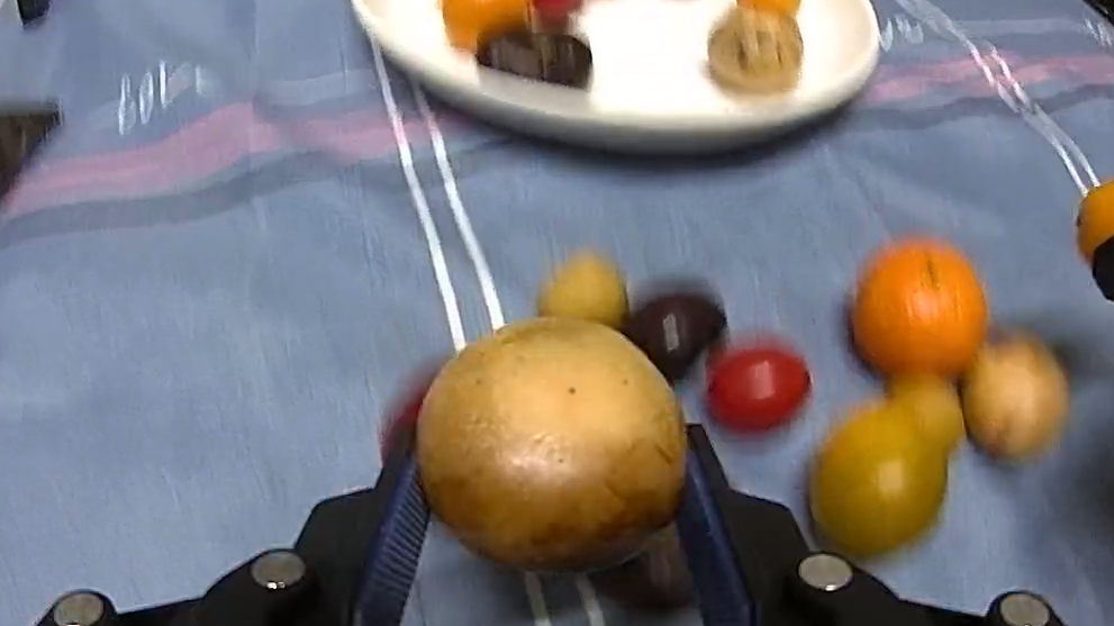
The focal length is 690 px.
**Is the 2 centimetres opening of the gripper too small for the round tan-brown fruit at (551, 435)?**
yes

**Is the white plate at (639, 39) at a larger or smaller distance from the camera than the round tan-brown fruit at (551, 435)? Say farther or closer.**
farther

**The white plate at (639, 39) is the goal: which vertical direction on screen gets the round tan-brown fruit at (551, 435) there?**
up

